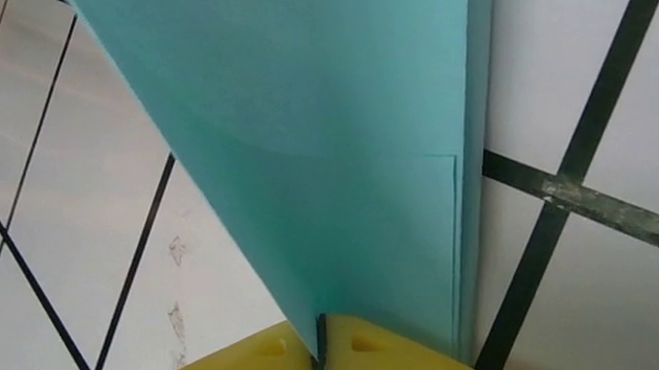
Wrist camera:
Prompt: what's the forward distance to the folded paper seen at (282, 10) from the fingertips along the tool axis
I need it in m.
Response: 0.040 metres.

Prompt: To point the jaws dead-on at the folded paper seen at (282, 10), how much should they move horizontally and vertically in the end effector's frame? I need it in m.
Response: 0.007 metres to the left; 0.047 metres up.

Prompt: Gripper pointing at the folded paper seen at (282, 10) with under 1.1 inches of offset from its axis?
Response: No.

